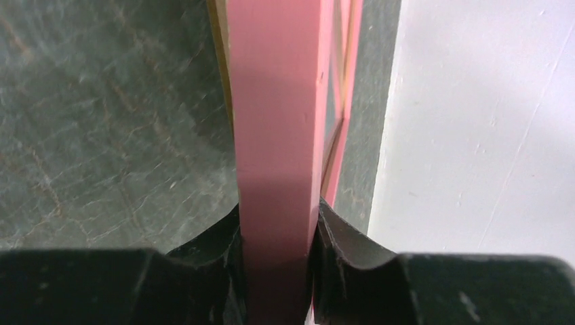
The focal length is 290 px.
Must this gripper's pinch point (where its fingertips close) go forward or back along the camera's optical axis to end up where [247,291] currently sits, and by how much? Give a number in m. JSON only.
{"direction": "back", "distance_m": 0.053}

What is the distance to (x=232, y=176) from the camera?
0.877 ft

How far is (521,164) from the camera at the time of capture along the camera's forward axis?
0.51 metres

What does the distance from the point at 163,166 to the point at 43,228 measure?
0.242ft

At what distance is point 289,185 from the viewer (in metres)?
0.08

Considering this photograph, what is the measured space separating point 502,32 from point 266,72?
54.2 centimetres

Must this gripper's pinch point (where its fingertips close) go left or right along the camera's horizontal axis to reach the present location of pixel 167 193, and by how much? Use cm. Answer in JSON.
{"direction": "left", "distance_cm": 8.6}

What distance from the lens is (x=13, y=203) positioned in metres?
0.14

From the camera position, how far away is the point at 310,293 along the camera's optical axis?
0.338ft

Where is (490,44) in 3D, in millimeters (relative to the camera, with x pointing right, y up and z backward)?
(328, 191, -466)

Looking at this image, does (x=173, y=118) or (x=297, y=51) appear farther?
(x=173, y=118)

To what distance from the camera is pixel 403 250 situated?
74.2 centimetres

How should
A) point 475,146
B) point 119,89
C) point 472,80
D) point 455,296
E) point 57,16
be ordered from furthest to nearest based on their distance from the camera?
point 475,146, point 472,80, point 119,89, point 57,16, point 455,296

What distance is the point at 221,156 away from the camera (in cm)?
24.8

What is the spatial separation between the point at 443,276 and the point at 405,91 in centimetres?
60.6

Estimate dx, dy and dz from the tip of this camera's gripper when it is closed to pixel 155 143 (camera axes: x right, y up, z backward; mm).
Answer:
(-86, 30, -46)

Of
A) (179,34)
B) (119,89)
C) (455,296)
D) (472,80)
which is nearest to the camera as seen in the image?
(455,296)

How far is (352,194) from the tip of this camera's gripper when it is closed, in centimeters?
44.1

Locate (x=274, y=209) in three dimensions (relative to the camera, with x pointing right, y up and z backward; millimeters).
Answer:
(-3, -13, -85)

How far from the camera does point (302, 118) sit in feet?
0.25

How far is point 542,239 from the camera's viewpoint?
534mm

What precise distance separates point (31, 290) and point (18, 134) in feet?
0.48

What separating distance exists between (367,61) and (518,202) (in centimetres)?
38.9

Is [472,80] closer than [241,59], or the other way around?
[241,59]

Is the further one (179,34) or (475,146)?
(475,146)

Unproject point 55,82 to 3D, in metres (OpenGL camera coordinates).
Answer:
(-0.113, 0.040, -0.143)

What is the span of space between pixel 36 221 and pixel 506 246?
0.72m
